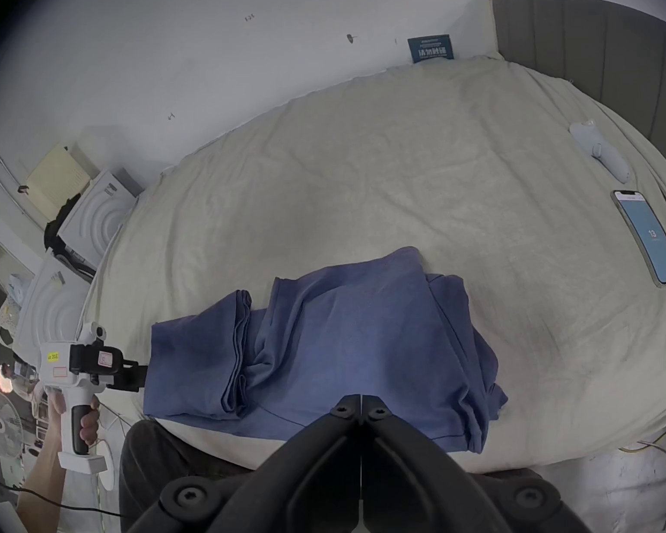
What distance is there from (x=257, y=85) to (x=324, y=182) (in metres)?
0.97

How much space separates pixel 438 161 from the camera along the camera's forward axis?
0.31 metres

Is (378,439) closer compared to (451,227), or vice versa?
(378,439)

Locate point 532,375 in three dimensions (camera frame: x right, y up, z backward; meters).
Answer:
(0.161, -0.085, -0.140)

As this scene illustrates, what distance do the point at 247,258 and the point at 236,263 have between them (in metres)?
0.02

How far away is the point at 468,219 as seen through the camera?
242mm

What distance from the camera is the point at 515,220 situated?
216mm

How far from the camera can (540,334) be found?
0.15 meters

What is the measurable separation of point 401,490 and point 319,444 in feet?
0.10

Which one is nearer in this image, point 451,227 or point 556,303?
point 556,303

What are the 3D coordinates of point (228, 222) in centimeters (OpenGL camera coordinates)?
(-19.6, 8.5, -43.3)

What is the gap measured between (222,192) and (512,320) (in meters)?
0.58

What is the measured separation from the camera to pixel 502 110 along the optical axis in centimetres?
32.5

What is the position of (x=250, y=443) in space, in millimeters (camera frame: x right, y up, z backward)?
(-99, -195, -220)

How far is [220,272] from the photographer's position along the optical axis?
360mm

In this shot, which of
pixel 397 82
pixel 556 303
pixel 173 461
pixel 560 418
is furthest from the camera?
pixel 397 82

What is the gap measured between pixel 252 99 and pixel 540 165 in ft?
3.96

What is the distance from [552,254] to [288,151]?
514 mm

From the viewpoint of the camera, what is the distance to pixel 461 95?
1.329 ft

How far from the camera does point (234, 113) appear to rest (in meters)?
1.04

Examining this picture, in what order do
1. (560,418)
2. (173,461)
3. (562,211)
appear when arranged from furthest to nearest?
(173,461) > (562,211) > (560,418)

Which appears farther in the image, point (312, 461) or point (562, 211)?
point (562, 211)

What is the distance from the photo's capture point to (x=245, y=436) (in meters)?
0.22
